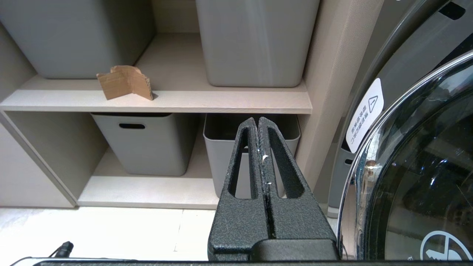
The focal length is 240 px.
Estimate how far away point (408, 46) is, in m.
0.232
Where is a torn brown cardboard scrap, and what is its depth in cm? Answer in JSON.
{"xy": [122, 82], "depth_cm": 54.2}
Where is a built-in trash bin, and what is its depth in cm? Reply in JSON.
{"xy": [150, 137], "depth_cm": 72.3}
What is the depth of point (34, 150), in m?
0.623
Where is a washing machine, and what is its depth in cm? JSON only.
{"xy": [421, 36], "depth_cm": 21.7}
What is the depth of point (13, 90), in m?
0.566
